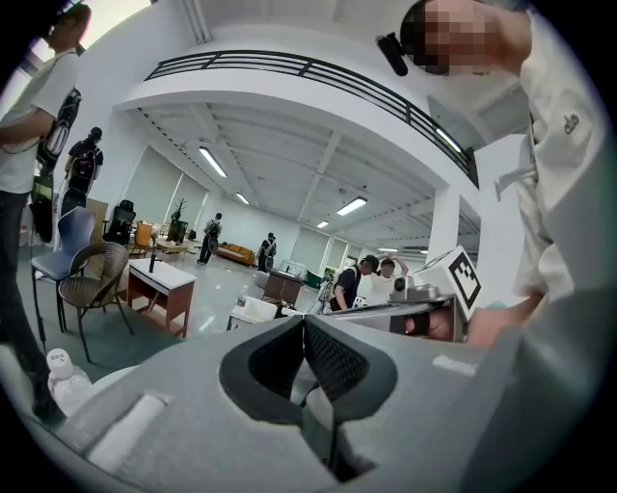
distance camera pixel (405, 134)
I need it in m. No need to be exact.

1.18 metres.

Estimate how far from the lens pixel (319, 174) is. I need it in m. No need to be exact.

2.32 metres.

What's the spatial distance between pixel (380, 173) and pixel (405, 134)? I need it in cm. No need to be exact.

89 centimetres.

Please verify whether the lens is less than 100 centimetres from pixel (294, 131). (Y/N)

N.

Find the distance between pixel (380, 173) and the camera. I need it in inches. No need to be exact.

81 inches.

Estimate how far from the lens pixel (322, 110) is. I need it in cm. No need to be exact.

107 centimetres.

